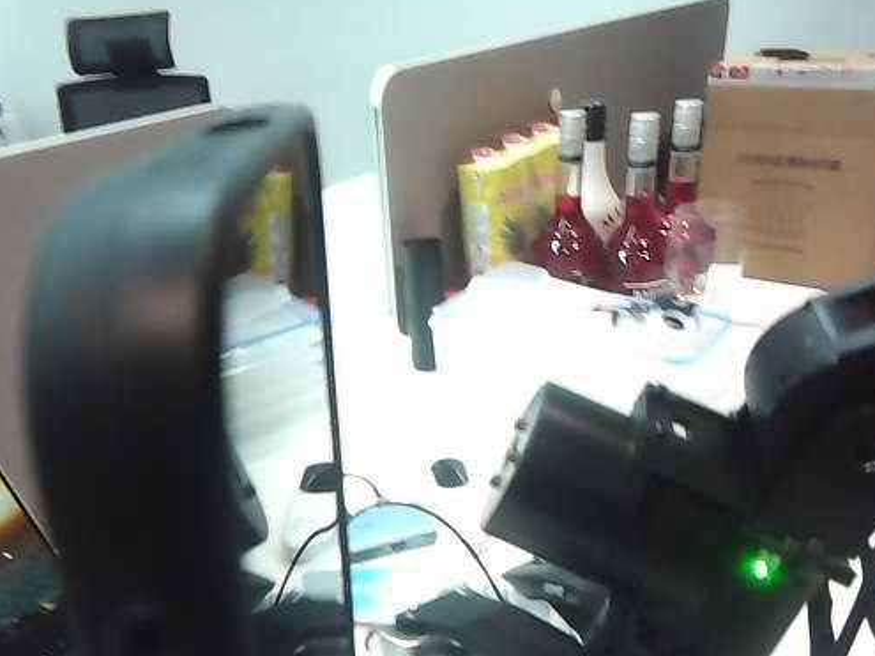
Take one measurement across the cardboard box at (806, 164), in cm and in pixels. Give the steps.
True size ≈ 29.7 cm
Edge pixels: (798, 282), (814, 56)
Apparent size = √((814 − 798)² + (282 − 56)²) = 227 px
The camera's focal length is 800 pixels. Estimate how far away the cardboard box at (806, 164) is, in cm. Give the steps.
Depth = focal length × true size ÷ apparent size = 800 × 29.7 ÷ 227 = 104.7 cm
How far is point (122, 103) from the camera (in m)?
2.387
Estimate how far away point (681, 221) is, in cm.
84.3
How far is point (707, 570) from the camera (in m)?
0.262
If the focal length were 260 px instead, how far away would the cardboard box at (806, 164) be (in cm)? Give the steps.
Depth = focal length × true size ÷ apparent size = 260 × 29.7 ÷ 227 = 34.0 cm
